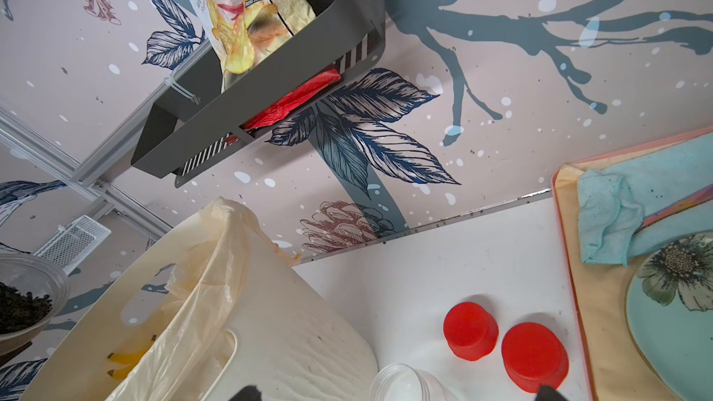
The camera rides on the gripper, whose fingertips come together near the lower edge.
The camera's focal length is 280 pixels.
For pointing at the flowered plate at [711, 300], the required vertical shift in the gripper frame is down.
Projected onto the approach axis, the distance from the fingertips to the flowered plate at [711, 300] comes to 17 cm.
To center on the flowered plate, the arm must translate right.
